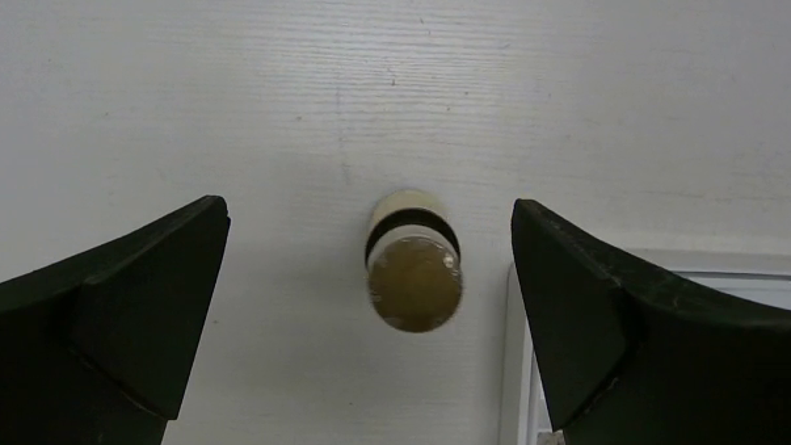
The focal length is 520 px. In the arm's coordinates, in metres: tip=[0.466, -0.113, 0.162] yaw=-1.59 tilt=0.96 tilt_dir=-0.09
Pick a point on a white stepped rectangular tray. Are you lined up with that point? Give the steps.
White stepped rectangular tray: pixel (781, 281)
Where the gripper would land if lowered vertically: (352, 198)
Offset right in the image ≈ 0.221 m
Offset up in the image ≈ -0.043 m
Image right, in the arm's axes = (cos(yaw), sin(yaw)) = (cos(-1.59), sin(-1.59)) = (-0.019, -1.000)
Image up, in the arm's axes = (-sin(yaw), cos(yaw)) = (1.000, -0.019)
Move = offset right * image right + offset up * image up = 0.221 * (-0.019, -1.000) + (-0.043) * (1.000, -0.019) = (-0.047, -0.220) m
Goal = tip + move = (0.466, -0.113) + (-0.047, -0.220) = (0.419, -0.333) m
Length of the move = sqrt((-0.047)^2 + (-0.220)^2) = 0.225 m
Lined up (within 0.02 m)? 0.225 >= 0.02, so no
